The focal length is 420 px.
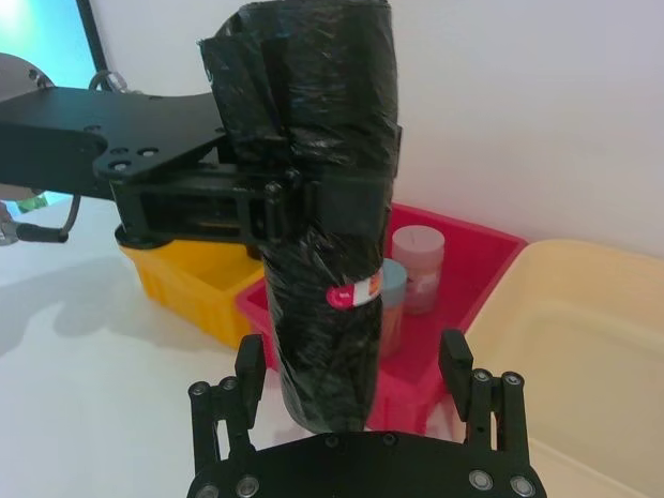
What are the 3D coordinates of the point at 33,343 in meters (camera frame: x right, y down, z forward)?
(-0.292, 0.092, 0.409)

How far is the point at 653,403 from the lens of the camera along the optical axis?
1.108ft

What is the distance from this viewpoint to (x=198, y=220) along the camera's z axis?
0.404ft

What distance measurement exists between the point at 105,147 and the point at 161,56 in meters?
0.66

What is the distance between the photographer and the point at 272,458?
0.11 meters

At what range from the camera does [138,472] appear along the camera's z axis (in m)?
0.30

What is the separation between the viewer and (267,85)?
0.377ft

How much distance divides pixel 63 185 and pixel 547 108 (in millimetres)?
409

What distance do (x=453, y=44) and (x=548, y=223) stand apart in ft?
0.69

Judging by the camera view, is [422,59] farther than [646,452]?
Yes

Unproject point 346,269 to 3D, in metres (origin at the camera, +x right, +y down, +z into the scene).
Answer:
(0.005, 0.007, 0.140)

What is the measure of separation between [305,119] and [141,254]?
0.35m

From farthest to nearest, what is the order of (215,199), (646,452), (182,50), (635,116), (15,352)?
(182,50)
(15,352)
(635,116)
(646,452)
(215,199)

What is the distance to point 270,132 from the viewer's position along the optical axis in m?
0.12

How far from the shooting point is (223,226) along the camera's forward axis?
0.406 ft

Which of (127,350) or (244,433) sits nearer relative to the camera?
(244,433)

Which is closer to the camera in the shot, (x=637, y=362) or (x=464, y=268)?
(x=637, y=362)

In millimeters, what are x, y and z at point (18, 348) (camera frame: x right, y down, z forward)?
(-302, 96, 403)

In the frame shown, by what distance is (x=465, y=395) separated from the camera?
0.478ft

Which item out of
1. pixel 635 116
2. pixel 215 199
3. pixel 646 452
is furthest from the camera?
pixel 635 116

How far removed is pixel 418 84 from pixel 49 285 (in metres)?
0.47

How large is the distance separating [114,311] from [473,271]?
38.7 cm

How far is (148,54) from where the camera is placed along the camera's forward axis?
707 millimetres
